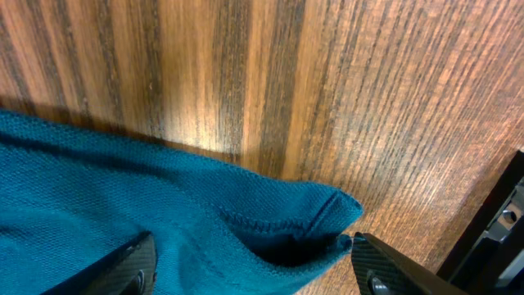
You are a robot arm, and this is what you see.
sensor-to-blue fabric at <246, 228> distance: 3.7 in
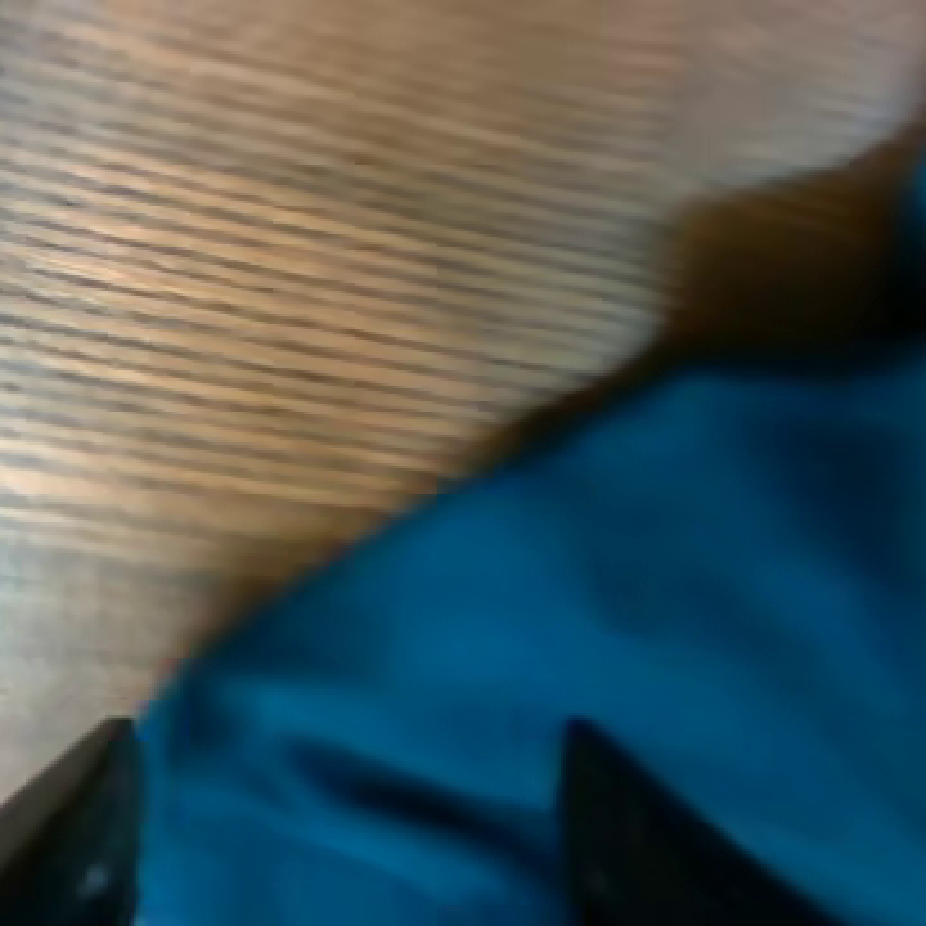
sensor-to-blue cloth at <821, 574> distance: 4.9 in
